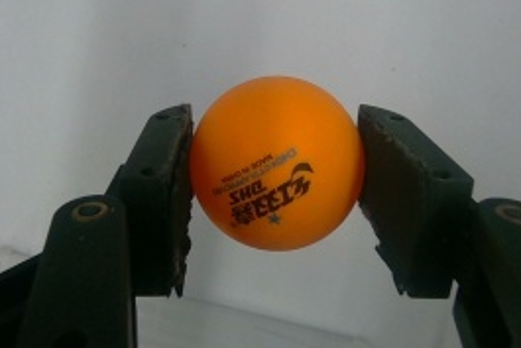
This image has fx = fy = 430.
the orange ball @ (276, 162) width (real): 3 centimeters
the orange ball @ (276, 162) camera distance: 7 centimeters
